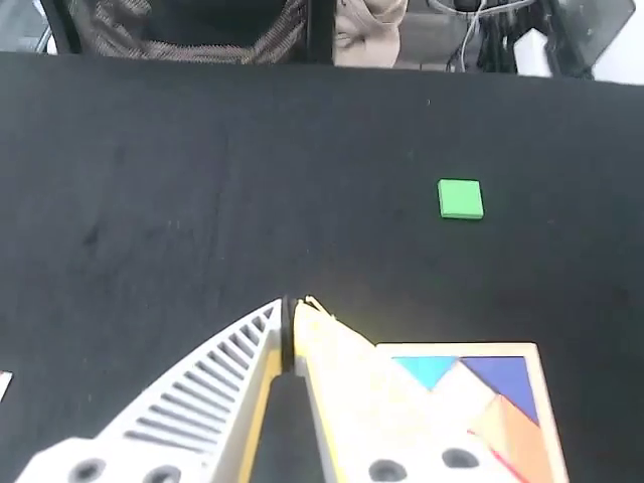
Range to the green square at (461, 197)?
(A) 0.415 metres
(B) 0.730 metres
Answer:
(A)
Which one's further back, the spot at (246, 100) or the tray at (538, 375)?
(A) the spot at (246, 100)
(B) the tray at (538, 375)
Answer:
(A)
camera distance: the spot at (19, 120) less than the spot at (16, 311)?
(A) No
(B) Yes
Answer:
(A)
Along the viewing direction, how far away is the spot at (590, 371)?
(A) 0.354 metres
(B) 0.162 metres
Answer:
(A)
